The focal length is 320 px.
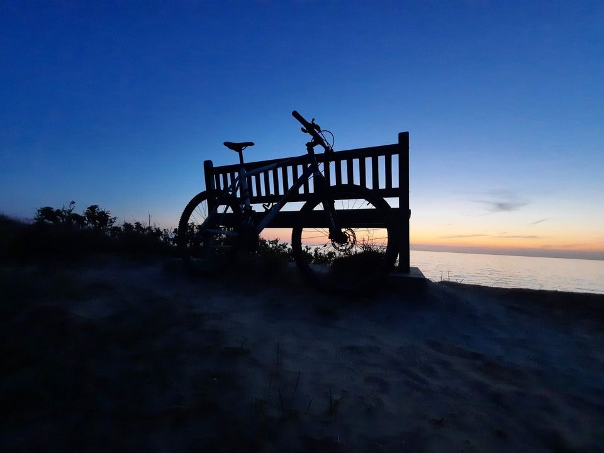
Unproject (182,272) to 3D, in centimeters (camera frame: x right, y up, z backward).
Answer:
(-168, -64, -453)

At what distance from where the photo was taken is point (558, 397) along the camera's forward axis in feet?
6.19

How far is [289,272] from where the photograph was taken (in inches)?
166

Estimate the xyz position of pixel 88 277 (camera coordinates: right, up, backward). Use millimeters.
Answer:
(-2497, -592, -3789)

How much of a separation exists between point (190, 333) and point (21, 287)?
77.7 inches

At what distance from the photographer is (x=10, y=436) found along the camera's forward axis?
126 centimetres

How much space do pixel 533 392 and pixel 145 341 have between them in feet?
7.89

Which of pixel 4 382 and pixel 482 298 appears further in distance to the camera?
pixel 482 298

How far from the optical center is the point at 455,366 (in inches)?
86.6

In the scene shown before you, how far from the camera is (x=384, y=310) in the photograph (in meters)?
3.30

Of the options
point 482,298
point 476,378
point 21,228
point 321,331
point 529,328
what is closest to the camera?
point 476,378

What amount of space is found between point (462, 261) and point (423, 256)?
4665 millimetres

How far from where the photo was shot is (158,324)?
7.78 feet

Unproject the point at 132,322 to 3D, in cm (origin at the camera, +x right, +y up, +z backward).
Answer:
(-125, -71, -240)

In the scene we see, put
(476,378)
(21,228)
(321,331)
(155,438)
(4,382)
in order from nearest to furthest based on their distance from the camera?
(155,438) < (4,382) < (476,378) < (321,331) < (21,228)

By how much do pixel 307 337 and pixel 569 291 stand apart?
3367 millimetres

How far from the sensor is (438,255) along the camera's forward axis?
24.2 ft

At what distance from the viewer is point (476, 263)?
9258 millimetres

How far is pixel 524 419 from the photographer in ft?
5.30

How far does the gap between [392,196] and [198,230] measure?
2850 millimetres

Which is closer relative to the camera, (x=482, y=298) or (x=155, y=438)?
(x=155, y=438)

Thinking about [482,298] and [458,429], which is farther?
[482,298]

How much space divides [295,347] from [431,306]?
76.2 inches
